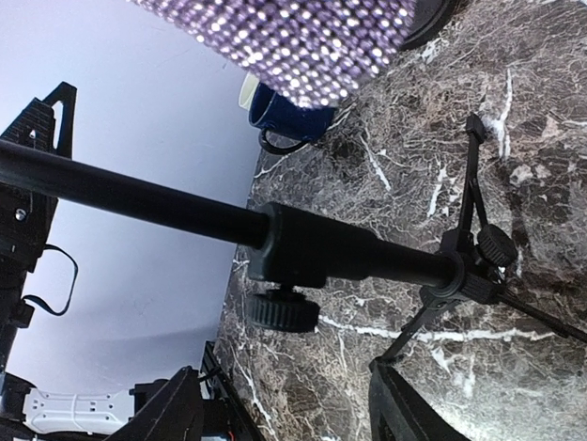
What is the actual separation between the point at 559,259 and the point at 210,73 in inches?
25.53

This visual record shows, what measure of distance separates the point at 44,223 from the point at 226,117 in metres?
0.521

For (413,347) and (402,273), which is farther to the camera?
(413,347)

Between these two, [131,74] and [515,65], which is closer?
[515,65]

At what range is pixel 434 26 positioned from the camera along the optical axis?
0.244 meters

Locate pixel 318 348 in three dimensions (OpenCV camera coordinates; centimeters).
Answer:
(2.6, 12.9, 30.7)

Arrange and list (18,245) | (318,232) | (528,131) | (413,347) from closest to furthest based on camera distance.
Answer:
(318,232) < (18,245) < (528,131) < (413,347)

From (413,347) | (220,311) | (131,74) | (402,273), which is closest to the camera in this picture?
(402,273)

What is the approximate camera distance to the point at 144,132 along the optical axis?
550mm

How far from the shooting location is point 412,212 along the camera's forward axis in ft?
0.803

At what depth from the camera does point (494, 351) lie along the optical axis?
15.6 cm

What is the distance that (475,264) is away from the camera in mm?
127

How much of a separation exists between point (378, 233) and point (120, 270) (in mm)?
486

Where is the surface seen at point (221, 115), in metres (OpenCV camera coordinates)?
(-0.145, -0.213, 0.617)

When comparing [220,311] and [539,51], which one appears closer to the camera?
[539,51]

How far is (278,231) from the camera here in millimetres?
85

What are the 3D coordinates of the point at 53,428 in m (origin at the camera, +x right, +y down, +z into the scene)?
(-0.355, 0.310, 0.315)

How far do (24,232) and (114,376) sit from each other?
21.54 inches

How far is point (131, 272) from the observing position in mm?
550

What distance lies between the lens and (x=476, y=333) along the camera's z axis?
0.170 meters

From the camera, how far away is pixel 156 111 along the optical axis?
1.831ft

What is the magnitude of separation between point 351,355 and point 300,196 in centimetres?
22.1

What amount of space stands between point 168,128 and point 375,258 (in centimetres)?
57.1
